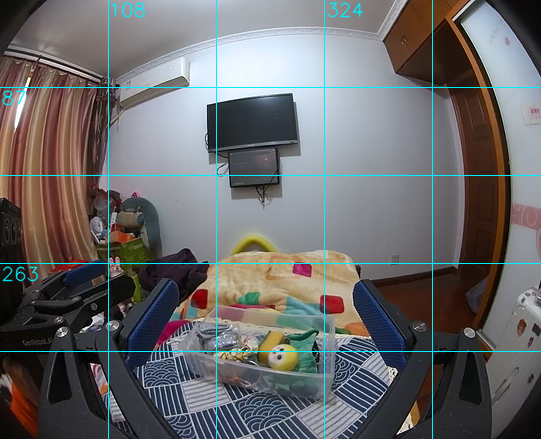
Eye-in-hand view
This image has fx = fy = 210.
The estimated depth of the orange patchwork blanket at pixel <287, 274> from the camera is 0.9 m.
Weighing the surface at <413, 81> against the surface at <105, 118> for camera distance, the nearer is the surface at <413, 81>.
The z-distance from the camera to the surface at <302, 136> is 1.5 m.
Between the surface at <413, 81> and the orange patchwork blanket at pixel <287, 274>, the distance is 2.2 m.
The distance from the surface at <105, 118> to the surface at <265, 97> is 1.8 m.
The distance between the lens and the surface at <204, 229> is 1.8 m.
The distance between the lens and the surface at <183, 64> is 1.4 m.
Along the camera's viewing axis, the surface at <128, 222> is 1.6 m out.
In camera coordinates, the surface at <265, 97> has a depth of 1.5 m.
